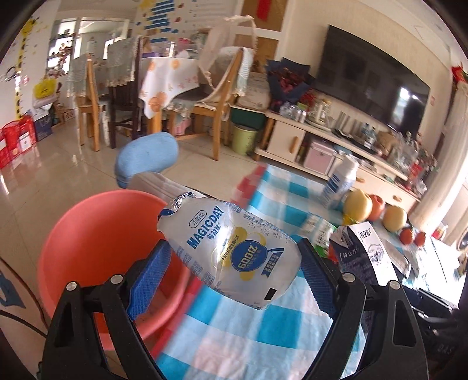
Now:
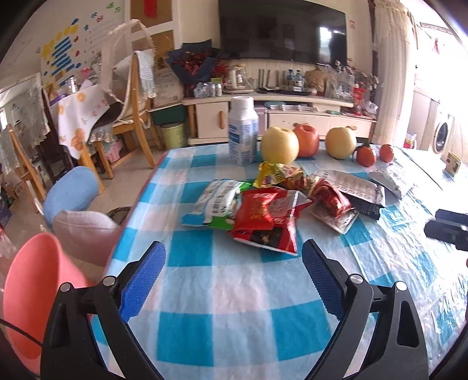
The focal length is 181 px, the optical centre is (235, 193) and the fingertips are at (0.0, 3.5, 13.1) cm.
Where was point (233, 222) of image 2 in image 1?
[328, 254]
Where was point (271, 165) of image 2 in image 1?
[351, 220]
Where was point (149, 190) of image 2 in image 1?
[257, 198]
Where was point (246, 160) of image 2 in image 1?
[331, 205]
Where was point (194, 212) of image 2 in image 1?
[301, 235]
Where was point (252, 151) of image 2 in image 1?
[338, 201]
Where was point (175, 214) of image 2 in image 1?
[281, 230]
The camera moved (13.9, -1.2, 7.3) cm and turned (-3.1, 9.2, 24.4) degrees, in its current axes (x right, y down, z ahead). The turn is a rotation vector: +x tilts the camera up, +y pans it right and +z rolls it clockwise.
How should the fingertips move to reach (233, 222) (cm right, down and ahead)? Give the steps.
Match in image 1: (328, 254)
Lens distortion: too large to triangulate
Depth ≈ 21.3 cm
Right of the camera = (x − centre x) × depth / focal length = (233 − 235) × 21.3 / 181 = -0.2 cm
Down from the camera = (y − centre y) × depth / focal length = (222 − 193) × 21.3 / 181 = 3.4 cm
From the fingertips = (right, down, depth) − fingertips = (-0.2, 3.4, 21.3) − (0.0, 3.5, 13.1) = (-0.2, -0.1, 8.2) cm
Between the fingers? no
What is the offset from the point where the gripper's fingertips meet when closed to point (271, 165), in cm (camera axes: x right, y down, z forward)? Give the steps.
Match in image 1: (351, 220)
Lens distortion: too large to triangulate
Depth ≈ 30.3 cm
Right of the camera ≈ 6.3 cm
Down from the camera ≈ -4.8 cm
From the fingertips = (right, down, depth) − fingertips = (6.3, -4.8, 30.3) − (0.0, 3.5, 13.1) = (6.3, -8.3, 17.2) cm
Between the fingers? no
